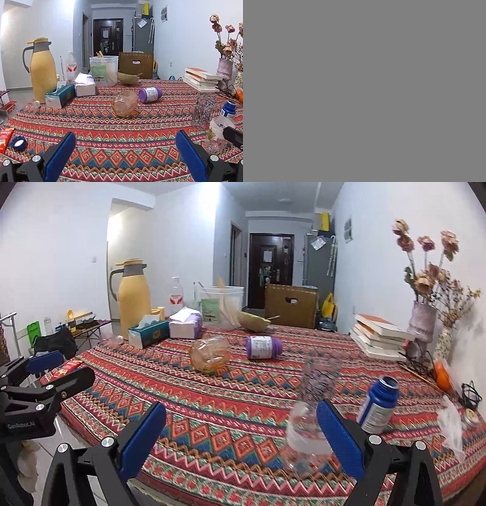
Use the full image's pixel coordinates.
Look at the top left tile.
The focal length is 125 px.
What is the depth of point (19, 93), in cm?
255.2
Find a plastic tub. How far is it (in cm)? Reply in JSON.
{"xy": [102, 71], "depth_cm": 69.4}
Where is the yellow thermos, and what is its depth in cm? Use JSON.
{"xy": [42, 71], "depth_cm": 46.6}
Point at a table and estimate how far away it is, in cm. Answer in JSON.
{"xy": [116, 139], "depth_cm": 32.9}
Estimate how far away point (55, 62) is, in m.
2.575
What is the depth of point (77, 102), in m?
0.536
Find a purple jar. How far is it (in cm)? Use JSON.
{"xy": [149, 94], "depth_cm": 51.5}
